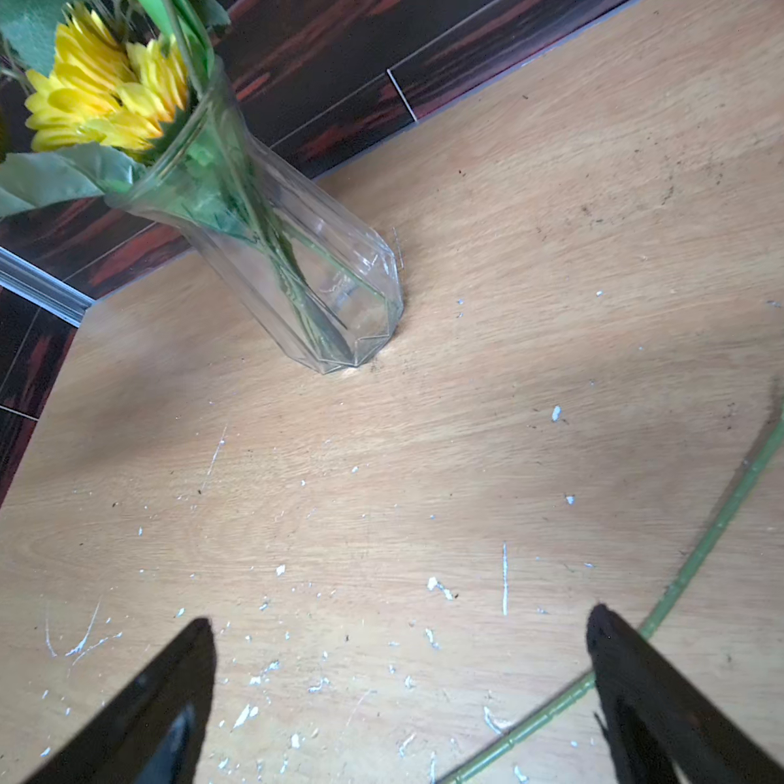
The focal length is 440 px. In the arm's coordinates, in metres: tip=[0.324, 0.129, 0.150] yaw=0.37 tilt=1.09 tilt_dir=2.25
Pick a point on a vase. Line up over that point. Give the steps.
Vase: at (304, 262)
Going straight down, the gripper lands at: (557, 657)
Offset right in the image ~ -0.103 m
Offset up in the image ~ 0.210 m
Image right, in the arm's axes = (cos(yaw), sin(yaw)) = (cos(0.37), sin(0.37)) = (0.932, 0.362)
Image up, in the arm's axes = (-sin(yaw), cos(yaw)) = (-0.362, 0.932)
Move = offset right * image right + offset up * image up = -0.103 * (0.932, 0.362) + 0.210 * (-0.362, 0.932) = (-0.172, 0.158) m
Goal = tip + move = (0.324, 0.129) + (-0.172, 0.158) = (0.152, 0.287) m
Length of the move = sqrt((-0.172)**2 + 0.158**2) = 0.234 m
Lined up to begin with (within 0.02 m)? 0.234 >= 0.02, so no
